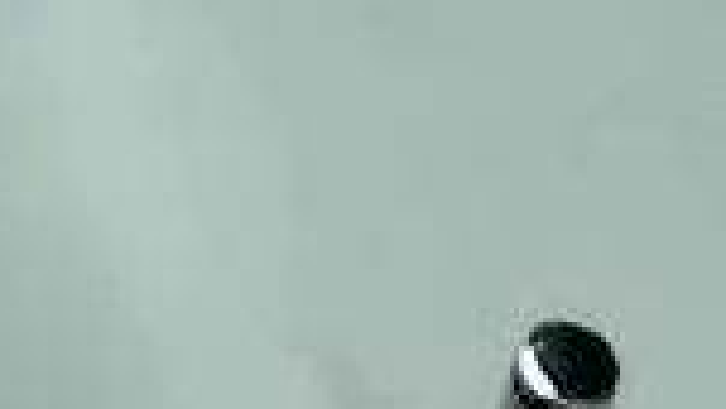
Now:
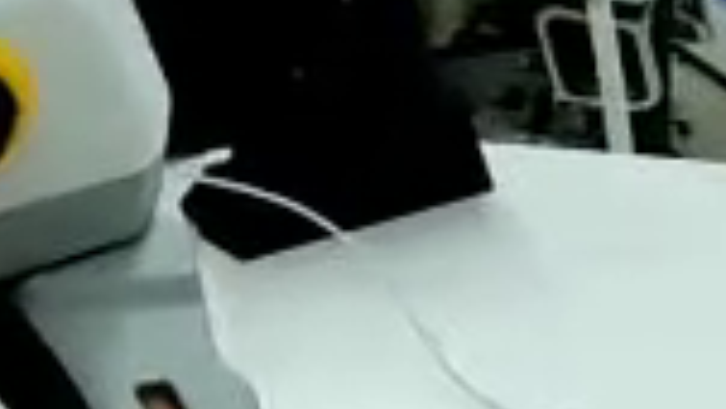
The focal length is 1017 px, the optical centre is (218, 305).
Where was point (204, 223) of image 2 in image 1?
out of view
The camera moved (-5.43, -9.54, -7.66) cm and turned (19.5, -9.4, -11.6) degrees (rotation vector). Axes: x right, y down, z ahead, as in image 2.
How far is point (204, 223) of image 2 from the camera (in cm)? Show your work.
Match in image 1: out of view, so can't triangulate
Estimated depth ≈ 60.7 cm
